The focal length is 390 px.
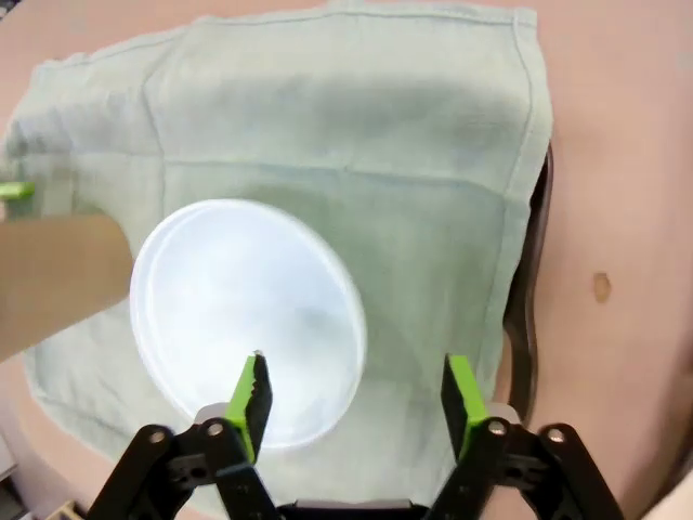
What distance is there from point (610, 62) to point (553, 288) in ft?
0.379

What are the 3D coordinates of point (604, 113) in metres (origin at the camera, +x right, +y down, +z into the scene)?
(0.118, -0.072, 0.147)

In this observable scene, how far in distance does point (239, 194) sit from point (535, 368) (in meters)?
0.166

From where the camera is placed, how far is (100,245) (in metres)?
0.207

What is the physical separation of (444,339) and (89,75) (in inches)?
11.60

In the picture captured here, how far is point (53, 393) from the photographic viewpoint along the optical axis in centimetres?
28.9

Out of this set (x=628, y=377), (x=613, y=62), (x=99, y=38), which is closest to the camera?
(x=613, y=62)

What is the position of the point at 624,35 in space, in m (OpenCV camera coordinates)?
(0.132, -0.113, 0.133)

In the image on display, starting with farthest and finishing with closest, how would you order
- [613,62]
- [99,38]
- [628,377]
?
[99,38] > [628,377] > [613,62]

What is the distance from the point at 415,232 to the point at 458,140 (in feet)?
0.154

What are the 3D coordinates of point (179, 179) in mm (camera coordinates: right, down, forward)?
(-98, -50, 206)

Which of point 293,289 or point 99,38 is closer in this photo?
point 293,289

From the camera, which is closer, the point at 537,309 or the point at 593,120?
the point at 593,120

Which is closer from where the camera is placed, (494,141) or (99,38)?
(494,141)

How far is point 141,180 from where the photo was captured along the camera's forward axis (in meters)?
0.215

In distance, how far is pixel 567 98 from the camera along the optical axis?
152mm

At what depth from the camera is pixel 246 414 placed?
0.352 feet

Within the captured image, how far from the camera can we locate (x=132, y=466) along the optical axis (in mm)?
78

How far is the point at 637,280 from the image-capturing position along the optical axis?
0.524ft

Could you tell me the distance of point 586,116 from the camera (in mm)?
151

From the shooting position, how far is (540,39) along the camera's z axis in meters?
0.148

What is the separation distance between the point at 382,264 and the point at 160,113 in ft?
0.473

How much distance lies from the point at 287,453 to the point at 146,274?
142 millimetres
